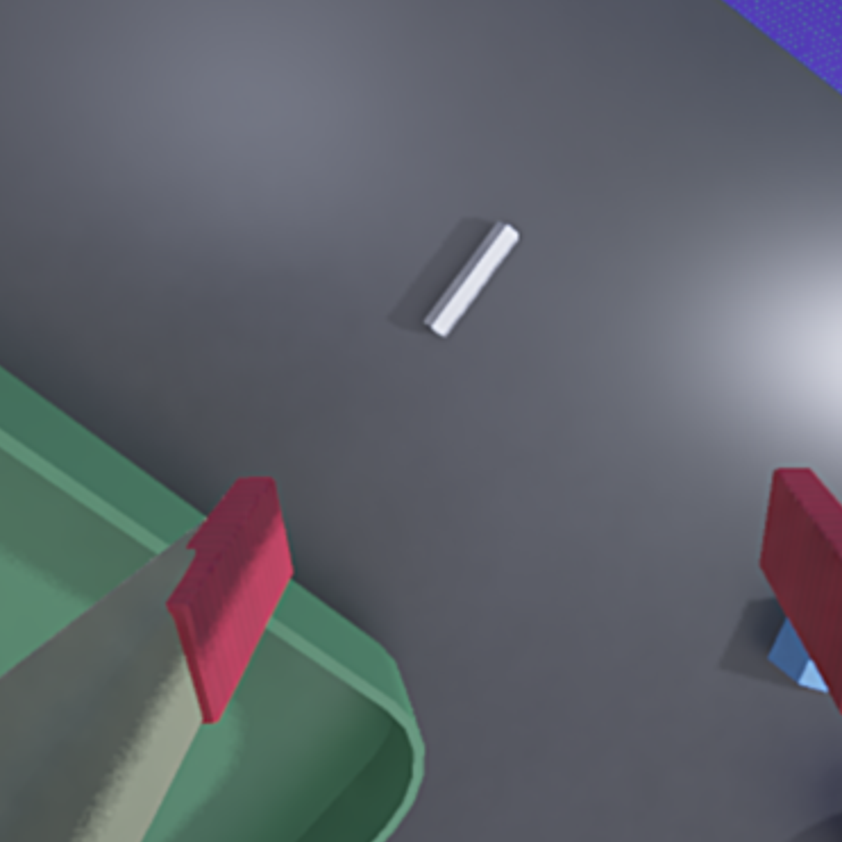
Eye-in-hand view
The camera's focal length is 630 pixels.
The surface at (536, 570): lateral and vertical shift needed to align the TCP in cm? Use a full sentence.
=> In the wrist camera view, aligning the jaws with the surface at (536, 570) takes a move of 1 cm to the right and 10 cm down.
How should I move, left or right, to get my gripper in line with the driver bit? Use a full sentence.
=> To line up with the driver bit, the gripper must shift left.
Is the surface at (464, 355) found on the right side of the jaws from the camera's view? Yes or no?
=> No
Estimate depth: the driver bit. Answer in cm. Use a full sentence.
=> The z-distance from the camera to the driver bit is 21 cm.
In the approach direction, what's the distance between the fingertips and the surface at (536, 570) in cm? Use a full sentence.
=> The surface at (536, 570) lies ahead of the gripper tips, along the gripper axis, by 11 cm.
How much farther forward along the tool axis is the surface at (464, 355) than the fingertips in cm? Use a full sentence.
=> Measured along the approach axis, the fingertips are short of the surface at (464, 355) by 12 cm.
